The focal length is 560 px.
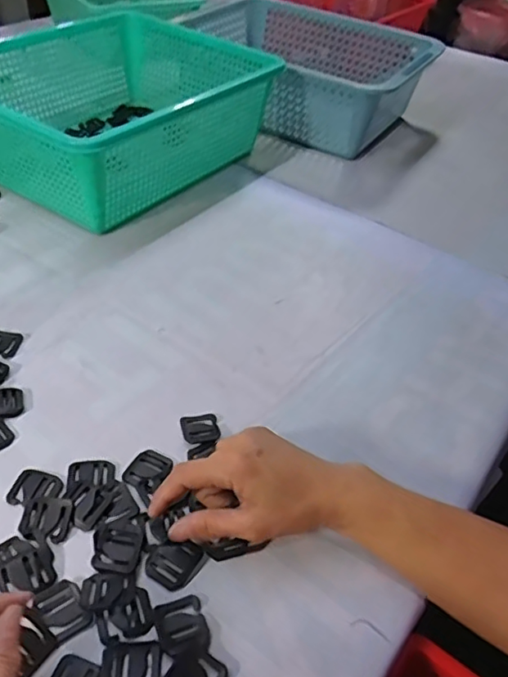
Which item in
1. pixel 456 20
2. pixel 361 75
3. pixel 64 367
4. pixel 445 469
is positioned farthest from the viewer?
pixel 456 20

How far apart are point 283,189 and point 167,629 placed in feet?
1.982

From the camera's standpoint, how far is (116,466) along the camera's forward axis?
43.2cm

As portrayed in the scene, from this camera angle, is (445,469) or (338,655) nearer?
(338,655)

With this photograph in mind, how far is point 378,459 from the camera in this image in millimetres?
459

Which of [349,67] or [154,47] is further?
[349,67]

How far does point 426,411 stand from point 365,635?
0.212 metres

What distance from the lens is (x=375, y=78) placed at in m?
1.027

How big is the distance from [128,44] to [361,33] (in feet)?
1.275

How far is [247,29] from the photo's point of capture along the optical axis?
1069 millimetres

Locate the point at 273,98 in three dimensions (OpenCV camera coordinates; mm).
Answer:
(30, -363, 877)

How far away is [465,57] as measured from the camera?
3.907ft

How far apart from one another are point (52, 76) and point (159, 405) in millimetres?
695

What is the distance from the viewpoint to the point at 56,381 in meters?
0.495

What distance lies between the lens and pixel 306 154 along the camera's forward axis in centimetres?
86.4

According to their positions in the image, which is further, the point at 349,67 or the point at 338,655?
the point at 349,67

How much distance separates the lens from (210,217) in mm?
715

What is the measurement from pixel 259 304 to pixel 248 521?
0.292m

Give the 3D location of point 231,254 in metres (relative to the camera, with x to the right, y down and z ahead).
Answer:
(-0.027, -0.096, 0.655)

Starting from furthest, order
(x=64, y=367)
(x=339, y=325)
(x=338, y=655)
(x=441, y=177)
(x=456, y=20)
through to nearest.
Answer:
(x=456, y=20)
(x=441, y=177)
(x=339, y=325)
(x=64, y=367)
(x=338, y=655)

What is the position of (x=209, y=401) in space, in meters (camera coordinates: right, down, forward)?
(-0.040, 0.057, 0.490)

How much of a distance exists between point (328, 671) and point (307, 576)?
0.062 meters

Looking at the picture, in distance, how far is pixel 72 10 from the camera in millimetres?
1125
